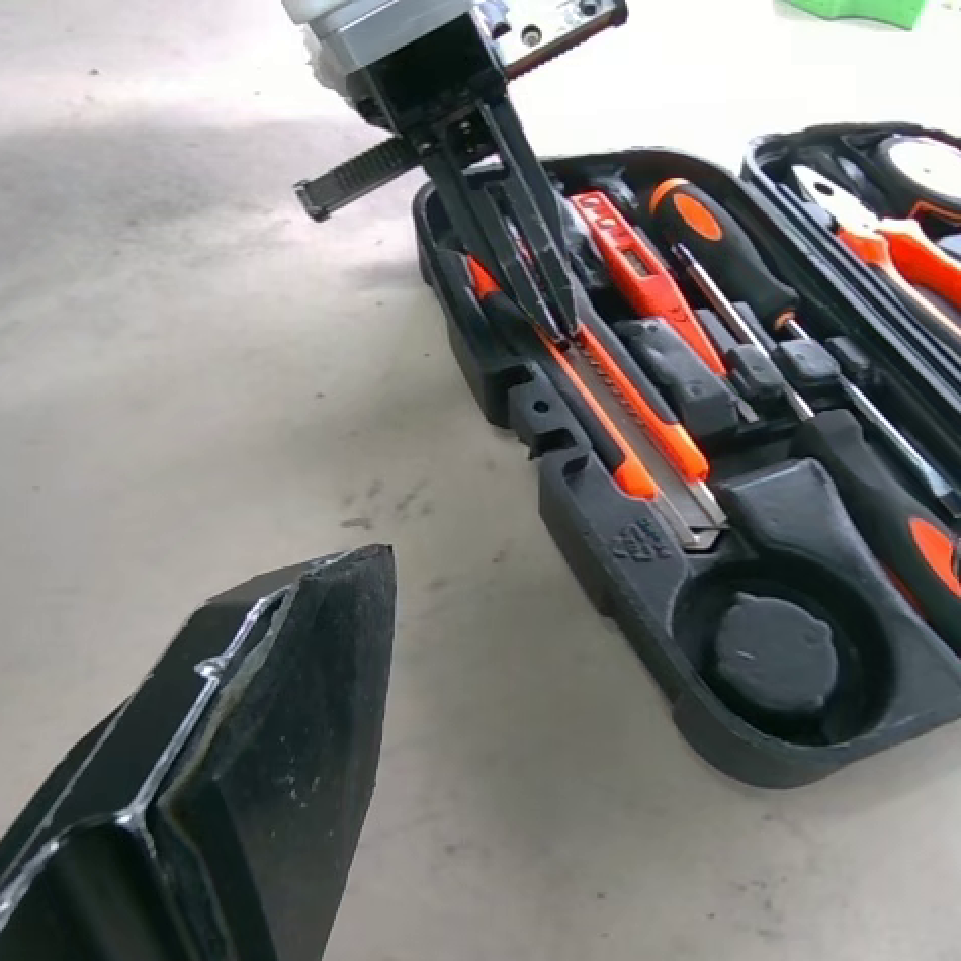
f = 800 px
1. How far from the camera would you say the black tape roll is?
roughly 20.7 centimeters
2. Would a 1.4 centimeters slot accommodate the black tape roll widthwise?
no
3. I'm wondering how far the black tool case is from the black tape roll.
roughly 4.6 centimeters
